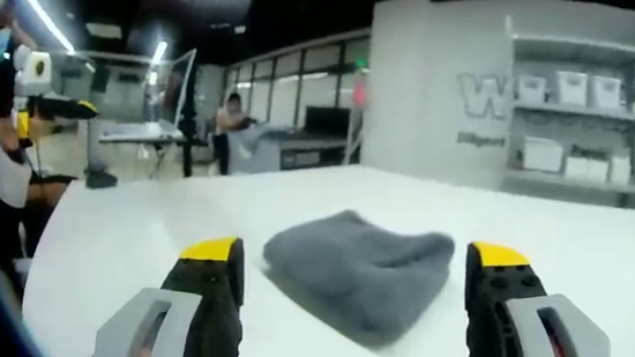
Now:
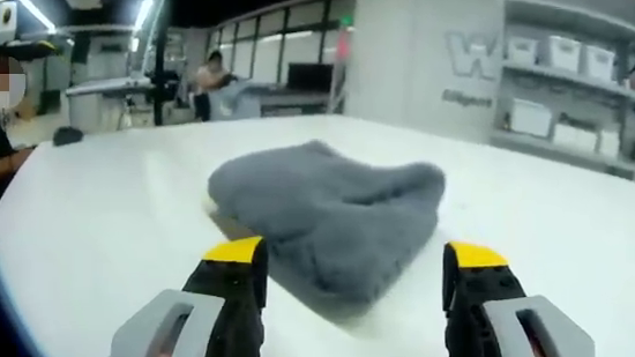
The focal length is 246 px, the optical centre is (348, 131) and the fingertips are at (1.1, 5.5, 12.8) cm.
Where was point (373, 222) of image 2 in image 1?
[398, 281]
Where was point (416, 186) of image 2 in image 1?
[431, 252]
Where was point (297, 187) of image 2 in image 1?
[338, 255]
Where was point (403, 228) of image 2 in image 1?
[422, 285]
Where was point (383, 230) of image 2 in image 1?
[407, 287]
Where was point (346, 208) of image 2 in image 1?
[377, 271]
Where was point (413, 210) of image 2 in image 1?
[430, 271]
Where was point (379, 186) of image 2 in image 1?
[402, 252]
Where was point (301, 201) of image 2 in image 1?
[342, 265]
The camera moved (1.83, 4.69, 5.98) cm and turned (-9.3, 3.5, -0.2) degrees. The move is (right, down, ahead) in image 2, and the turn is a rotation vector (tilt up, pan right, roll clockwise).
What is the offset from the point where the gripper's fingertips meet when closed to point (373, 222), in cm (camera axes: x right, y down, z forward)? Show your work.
Same point in image 1: (398, 281)
Lens distortion: too large to triangulate
Depth ≈ 16.8 cm
Right of the camera ≈ 1.8 cm
Down from the camera ≈ 6.5 cm
From the fingertips = (right, down, depth) - fingertips = (1.8, 6.5, 16.8) - (1.1, 5.5, 12.8) = (0.7, 1.0, 4.0) cm
Between the fingers? no
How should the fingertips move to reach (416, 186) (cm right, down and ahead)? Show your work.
Same point in image 1: (431, 252)
Lens distortion: too large to triangulate
Depth ≈ 21.2 cm
Right of the camera ≈ 6.1 cm
Down from the camera ≈ 4.9 cm
From the fingertips = (right, down, depth) - fingertips = (6.1, 4.9, 21.2) - (1.1, 5.5, 12.8) = (5.0, -0.6, 8.4) cm
Between the fingers? no
